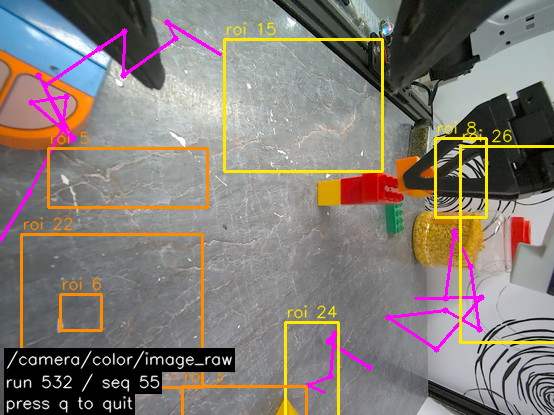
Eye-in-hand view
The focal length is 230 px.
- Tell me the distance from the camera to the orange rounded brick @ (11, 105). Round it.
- 0.12m
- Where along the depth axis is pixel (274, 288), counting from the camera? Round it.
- 0.28m
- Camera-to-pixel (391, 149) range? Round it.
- 0.51m
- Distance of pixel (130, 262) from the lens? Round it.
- 0.18m
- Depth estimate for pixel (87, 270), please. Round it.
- 0.16m
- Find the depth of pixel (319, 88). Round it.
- 0.34m
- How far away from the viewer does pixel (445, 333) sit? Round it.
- 0.67m
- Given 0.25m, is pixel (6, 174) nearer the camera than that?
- yes
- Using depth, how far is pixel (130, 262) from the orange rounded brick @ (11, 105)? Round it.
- 0.11m
